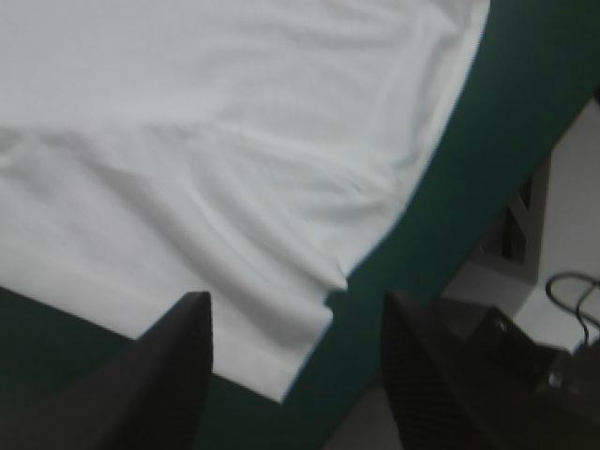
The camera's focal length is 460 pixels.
the surface at (53, 392) camera depth = 9.2 inches.
distance from camera to the surface at (309, 154) = 11.4 inches.
line length the surface at (431, 35) to the surface at (374, 45) = 1.7 inches.
the surface at (431, 35) camera distance = 12.9 inches.
